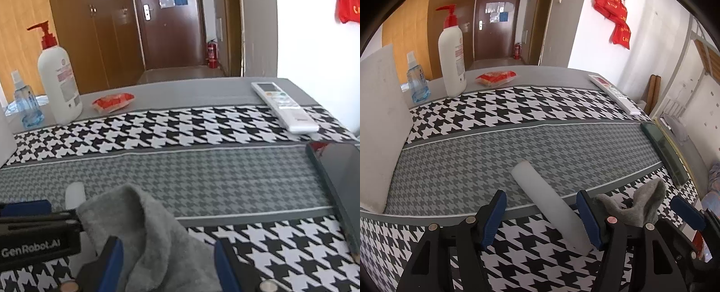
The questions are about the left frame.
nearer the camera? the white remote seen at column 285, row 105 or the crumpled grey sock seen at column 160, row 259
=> the crumpled grey sock
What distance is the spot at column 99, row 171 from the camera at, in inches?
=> 10.4 inches
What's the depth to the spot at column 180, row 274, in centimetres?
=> 13.2 centimetres
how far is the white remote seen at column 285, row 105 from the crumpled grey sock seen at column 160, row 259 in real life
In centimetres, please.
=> 29.9 centimetres
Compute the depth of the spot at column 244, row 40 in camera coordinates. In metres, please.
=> 1.851 metres
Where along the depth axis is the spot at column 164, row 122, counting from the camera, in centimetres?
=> 35.5 centimetres
